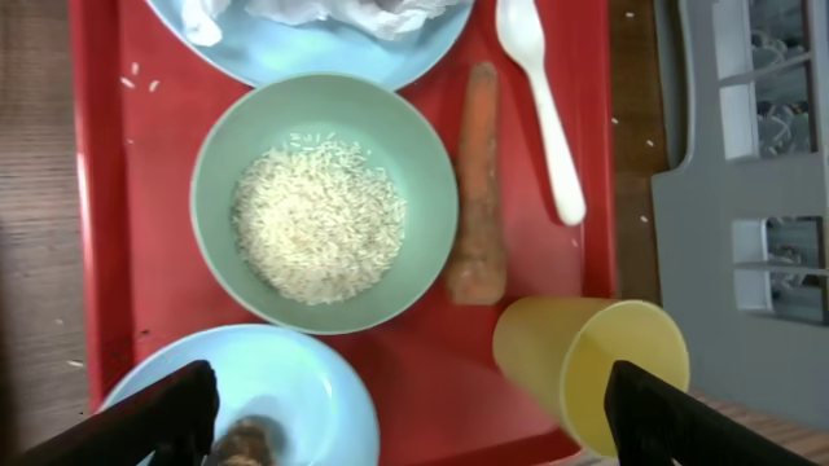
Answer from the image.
> To turn away from the red tray at column 102, row 194, should the wrist camera pan right or left?
Right.
> Coming at the yellow cup from the side opposite the gripper: is that from the right or left in the image?
Right.
